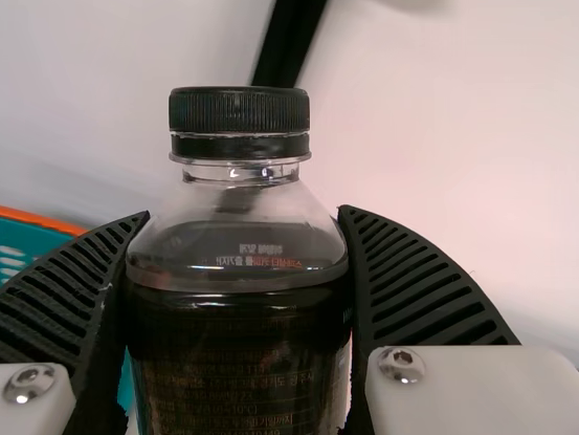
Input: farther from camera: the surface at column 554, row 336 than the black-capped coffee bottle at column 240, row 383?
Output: yep
